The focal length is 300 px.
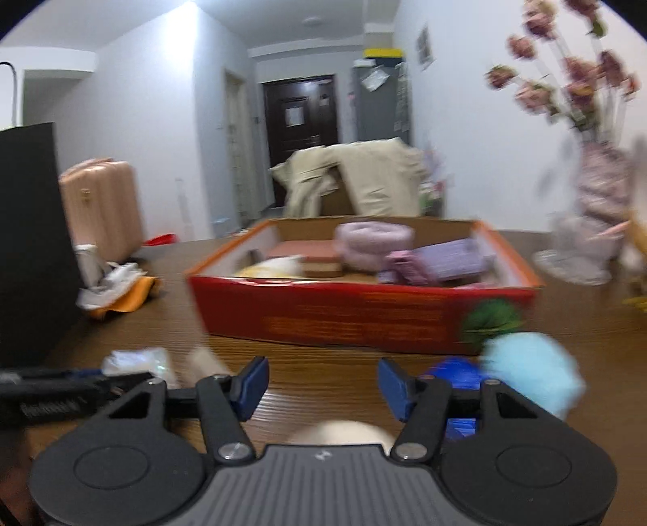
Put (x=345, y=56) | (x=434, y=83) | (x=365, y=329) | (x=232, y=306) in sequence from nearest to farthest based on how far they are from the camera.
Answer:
(x=365, y=329) → (x=232, y=306) → (x=434, y=83) → (x=345, y=56)

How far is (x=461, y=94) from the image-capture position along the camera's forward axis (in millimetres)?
1244

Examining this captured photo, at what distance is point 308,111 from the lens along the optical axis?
398.5cm

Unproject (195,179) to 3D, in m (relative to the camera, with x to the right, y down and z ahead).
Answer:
(-1.201, -1.053, 2.481)

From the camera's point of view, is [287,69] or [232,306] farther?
[287,69]

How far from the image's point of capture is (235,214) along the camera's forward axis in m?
3.331

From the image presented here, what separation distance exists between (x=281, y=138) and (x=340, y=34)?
189.9cm

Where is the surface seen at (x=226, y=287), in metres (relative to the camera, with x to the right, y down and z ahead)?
(-0.091, -0.004, 0.269)

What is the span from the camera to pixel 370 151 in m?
1.033

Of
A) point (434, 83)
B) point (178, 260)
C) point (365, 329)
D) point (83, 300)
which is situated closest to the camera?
point (365, 329)

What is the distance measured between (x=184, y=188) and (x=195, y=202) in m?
0.180

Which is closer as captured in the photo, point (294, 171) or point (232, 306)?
point (232, 306)

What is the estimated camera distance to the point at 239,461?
5.3 cm

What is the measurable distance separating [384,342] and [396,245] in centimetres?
15.8

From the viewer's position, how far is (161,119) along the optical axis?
219.6cm

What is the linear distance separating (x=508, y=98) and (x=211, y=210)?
2.638 metres

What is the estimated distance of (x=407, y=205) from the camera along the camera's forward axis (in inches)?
40.74

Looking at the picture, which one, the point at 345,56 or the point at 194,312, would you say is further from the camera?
the point at 345,56

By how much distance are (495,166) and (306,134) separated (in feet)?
12.349

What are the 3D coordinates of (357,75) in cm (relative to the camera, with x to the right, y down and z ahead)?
(32.0, -210.7, 236.7)

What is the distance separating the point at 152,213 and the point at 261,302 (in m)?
3.035

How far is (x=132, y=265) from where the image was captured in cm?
47.2

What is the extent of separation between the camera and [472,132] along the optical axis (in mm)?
1228
